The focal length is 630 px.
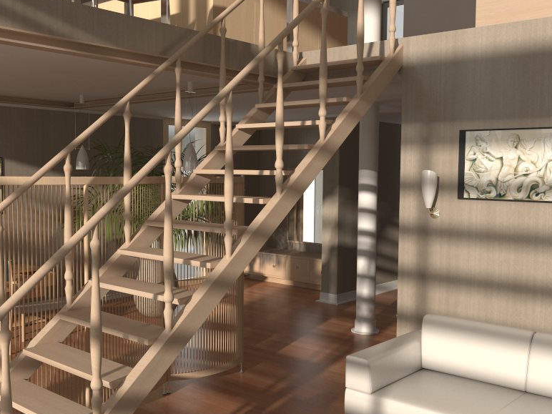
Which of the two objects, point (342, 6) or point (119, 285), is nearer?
point (119, 285)

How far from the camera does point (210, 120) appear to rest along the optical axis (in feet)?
30.2

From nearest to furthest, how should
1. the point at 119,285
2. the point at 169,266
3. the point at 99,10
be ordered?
the point at 169,266 < the point at 119,285 < the point at 99,10

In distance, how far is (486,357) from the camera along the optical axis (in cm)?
390

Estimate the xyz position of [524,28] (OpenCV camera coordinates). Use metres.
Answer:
(1.64, -1.17, 4.16)

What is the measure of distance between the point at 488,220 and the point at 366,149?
2.31 m

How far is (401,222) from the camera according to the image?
15.8 ft

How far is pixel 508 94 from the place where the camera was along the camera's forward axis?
13.9 feet

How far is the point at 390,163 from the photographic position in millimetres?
8889

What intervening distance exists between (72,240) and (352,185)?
576 cm

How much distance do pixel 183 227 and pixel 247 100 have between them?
2835 millimetres

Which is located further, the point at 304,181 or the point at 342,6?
the point at 342,6

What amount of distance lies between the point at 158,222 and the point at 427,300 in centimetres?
207

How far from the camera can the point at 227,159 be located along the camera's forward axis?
3471 mm

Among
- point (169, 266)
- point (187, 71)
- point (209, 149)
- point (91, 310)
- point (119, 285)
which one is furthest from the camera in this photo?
point (209, 149)

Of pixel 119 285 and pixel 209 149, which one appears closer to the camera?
pixel 119 285

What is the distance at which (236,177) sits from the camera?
199 inches

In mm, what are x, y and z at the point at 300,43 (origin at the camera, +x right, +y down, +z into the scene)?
(277, -1831, 7103)

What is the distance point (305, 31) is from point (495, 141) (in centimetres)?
345

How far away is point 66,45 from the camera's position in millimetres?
3921

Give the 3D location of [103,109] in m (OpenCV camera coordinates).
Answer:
(-2.06, -1.17, 7.64)

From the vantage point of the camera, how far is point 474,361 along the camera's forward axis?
12.9 ft

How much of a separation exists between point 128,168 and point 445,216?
225cm
